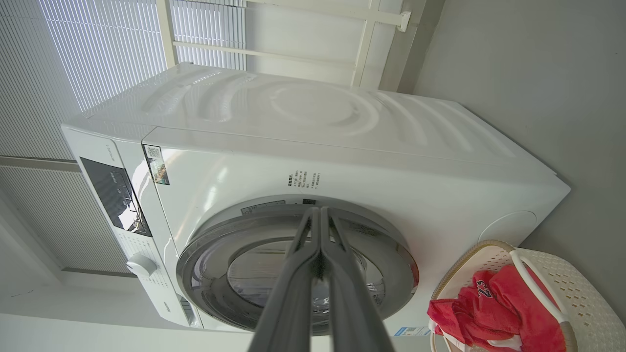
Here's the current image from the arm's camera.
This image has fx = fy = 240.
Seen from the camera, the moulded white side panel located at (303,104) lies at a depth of 53.7 centimetres.
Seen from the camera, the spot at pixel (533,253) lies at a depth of 38.2 centimetres.
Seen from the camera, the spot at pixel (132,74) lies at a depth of 112.1 centimetres.
